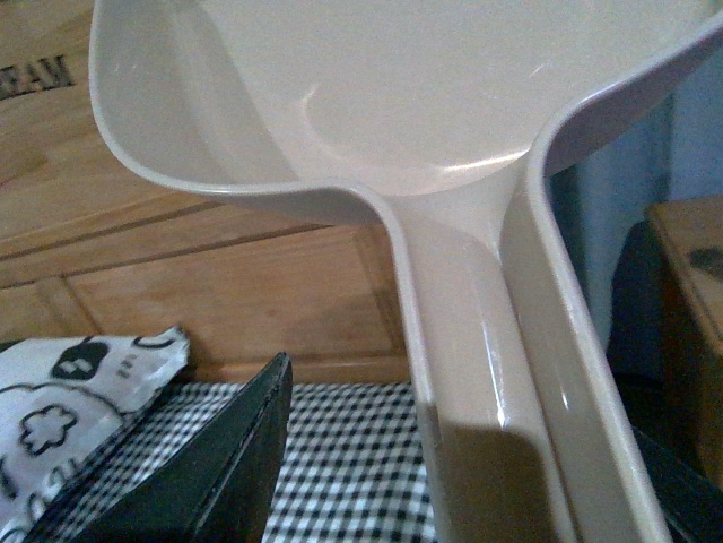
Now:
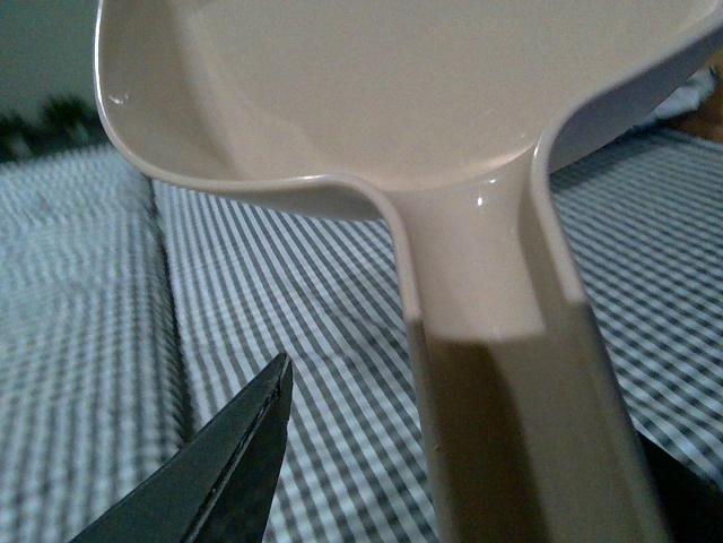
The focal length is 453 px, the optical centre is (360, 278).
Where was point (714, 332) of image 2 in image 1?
out of view
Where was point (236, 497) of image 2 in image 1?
on the gripper
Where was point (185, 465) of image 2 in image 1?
on the gripper
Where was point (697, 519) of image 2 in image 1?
on the gripper
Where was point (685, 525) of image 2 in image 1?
on the gripper
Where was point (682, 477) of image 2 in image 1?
on the gripper
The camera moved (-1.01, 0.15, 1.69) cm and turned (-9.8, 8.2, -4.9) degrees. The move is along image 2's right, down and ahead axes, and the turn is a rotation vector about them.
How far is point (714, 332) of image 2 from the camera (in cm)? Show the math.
Match in image 1: out of view, so can't triangulate
Depth by eye ~ 47.7 cm
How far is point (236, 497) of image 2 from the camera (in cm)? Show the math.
Match in image 1: it moves with the camera, so can't triangulate
Depth by eye ~ 7.0 cm
